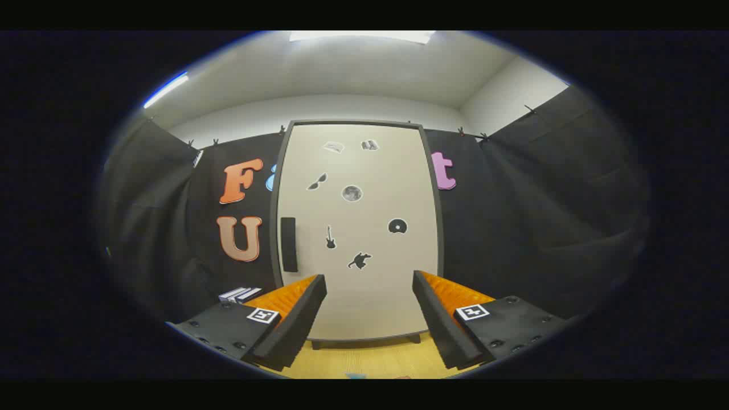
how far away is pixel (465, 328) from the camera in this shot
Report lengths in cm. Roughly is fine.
6

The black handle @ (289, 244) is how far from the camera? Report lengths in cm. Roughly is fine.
37

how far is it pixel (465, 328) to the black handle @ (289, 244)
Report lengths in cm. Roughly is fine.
37

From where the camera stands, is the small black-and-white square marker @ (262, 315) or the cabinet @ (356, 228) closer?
small black-and-white square marker

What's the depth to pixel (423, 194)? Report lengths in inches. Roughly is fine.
17

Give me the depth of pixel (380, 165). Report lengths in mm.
442

